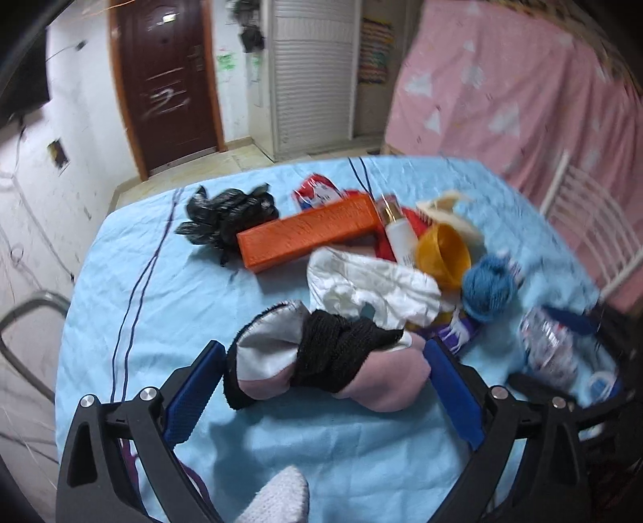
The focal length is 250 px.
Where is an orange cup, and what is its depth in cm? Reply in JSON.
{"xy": [449, 258], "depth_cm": 14.3}
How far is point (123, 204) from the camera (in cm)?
153.2
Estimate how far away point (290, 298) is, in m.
0.155
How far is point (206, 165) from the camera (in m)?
1.867
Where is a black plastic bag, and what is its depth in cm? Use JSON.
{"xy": [217, 218], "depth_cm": 15.9}
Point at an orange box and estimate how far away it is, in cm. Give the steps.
Location: (271, 244)
Edges: (241, 254), (374, 207)
Size in the image = √((374 − 241)² + (254 − 207)²) = 141 px
True size ≈ 9.0 cm
Distance = focal length × true size ÷ size in the image = 250 × 9.0 ÷ 141 = 16.0 cm
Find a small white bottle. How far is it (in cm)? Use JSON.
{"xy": [400, 235], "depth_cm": 15.7}
